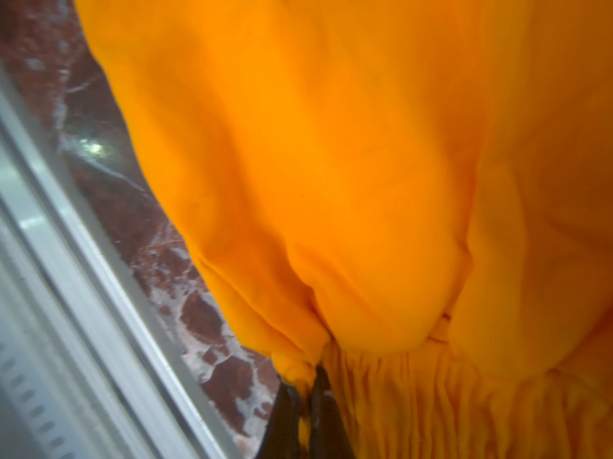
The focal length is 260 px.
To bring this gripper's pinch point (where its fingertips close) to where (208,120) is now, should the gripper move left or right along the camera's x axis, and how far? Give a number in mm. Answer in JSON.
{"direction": "left", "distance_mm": 31}

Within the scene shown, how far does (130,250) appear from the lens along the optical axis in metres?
0.125

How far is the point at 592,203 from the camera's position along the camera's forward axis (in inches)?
3.12

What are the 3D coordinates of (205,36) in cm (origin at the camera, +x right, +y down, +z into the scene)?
(-3.5, -6.2, 8.8)

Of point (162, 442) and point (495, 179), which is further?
point (162, 442)

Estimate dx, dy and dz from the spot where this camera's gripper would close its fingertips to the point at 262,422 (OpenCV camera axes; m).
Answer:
(-0.018, 0.036, 0.029)

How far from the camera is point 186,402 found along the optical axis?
0.434 feet

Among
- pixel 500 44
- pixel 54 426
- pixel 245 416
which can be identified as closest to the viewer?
pixel 500 44

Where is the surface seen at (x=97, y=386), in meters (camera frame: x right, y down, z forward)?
(-0.119, 0.084, 0.144)

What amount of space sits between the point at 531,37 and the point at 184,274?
0.475 feet

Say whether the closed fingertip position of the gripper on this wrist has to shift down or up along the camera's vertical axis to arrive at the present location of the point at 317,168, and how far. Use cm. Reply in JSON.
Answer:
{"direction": "up", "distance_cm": 6.9}

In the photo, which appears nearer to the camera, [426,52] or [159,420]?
[426,52]

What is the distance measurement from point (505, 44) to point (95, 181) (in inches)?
6.54

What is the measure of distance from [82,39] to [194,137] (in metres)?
0.079

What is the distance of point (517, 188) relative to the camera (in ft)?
0.261

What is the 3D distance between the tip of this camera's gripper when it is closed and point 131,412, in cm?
11.4

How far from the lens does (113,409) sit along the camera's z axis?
0.144 metres

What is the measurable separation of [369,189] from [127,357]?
14.8 cm

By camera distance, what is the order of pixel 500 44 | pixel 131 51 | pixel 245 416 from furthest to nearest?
pixel 245 416 > pixel 131 51 > pixel 500 44

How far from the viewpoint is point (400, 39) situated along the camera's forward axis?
7.6 centimetres

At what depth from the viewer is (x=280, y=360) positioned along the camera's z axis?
0.287 feet

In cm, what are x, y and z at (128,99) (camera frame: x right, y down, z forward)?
(-6.6, -4.5, 9.4)

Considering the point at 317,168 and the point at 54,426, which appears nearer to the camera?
the point at 317,168

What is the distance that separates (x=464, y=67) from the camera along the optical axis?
0.076 meters

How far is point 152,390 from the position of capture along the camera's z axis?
0.136 m

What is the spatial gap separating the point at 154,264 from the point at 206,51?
3.52 inches

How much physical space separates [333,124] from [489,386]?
0.100 metres
